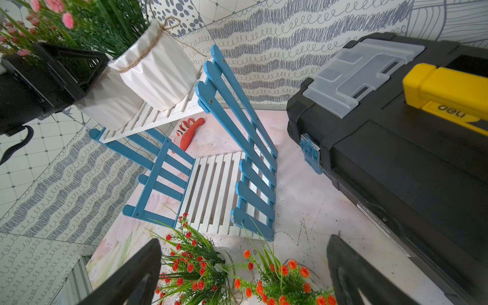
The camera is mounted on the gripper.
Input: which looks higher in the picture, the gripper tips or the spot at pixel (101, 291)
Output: the gripper tips
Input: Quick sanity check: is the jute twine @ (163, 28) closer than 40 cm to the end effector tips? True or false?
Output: true
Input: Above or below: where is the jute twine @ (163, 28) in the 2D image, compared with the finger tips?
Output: above
